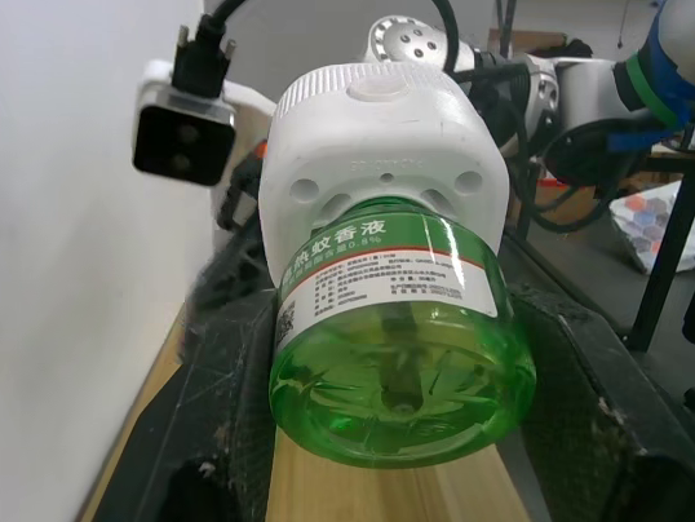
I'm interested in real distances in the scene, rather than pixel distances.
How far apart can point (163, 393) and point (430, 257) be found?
1.62 inches

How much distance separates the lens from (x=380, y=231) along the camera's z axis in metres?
0.079

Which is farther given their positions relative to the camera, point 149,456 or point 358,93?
point 358,93

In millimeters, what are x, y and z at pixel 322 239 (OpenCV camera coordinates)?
(-4, -3, 83)

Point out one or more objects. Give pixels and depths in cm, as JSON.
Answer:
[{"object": "heater", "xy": [381, 146], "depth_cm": 10.2}]

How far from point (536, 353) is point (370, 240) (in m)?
0.030

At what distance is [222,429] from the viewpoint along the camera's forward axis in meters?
0.060

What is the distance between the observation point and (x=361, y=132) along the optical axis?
4.06 inches

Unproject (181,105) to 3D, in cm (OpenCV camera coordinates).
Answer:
(-6.1, -5.8, 18.9)

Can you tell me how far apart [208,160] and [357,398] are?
5.80 inches

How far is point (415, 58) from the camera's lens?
294 millimetres

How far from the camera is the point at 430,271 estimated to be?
0.241ft

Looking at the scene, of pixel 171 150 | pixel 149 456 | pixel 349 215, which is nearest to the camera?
pixel 149 456

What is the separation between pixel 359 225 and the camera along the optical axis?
81 mm

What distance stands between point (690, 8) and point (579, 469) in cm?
27.4

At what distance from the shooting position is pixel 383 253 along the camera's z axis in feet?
0.248

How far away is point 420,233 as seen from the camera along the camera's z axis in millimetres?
79

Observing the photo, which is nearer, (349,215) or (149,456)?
(149,456)
